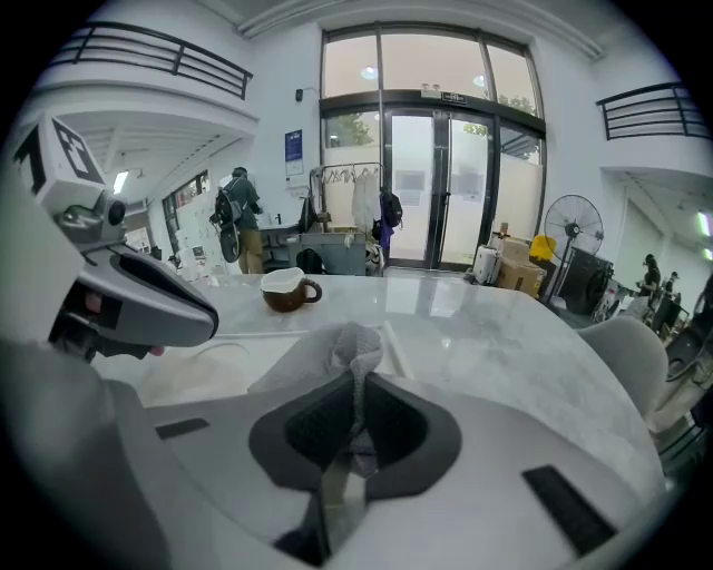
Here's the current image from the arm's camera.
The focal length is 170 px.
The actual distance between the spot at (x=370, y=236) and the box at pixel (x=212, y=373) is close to 7.3 feet.
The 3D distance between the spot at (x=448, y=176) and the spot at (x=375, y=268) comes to 5.5 feet.
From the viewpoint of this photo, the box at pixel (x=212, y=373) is 0.6 feet away.
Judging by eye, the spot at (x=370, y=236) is 7.2 feet from the camera.
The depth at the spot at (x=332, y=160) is 7.0 feet.
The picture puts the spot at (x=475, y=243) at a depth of 7.3 feet.
